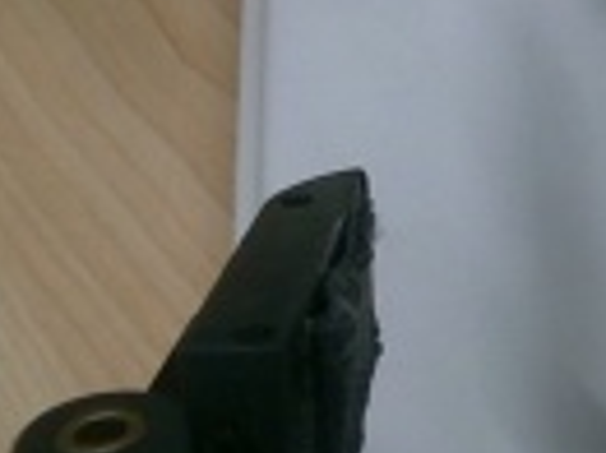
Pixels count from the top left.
Between the surface at (80, 372) and the surface at (252, 413), the one more in the foreground is the surface at (252, 413).
The real-world distance between the surface at (488, 85) and the surface at (270, 136) is approximately 4.5cm.
The distance from the camera to the surface at (488, 164) is 19.5cm.
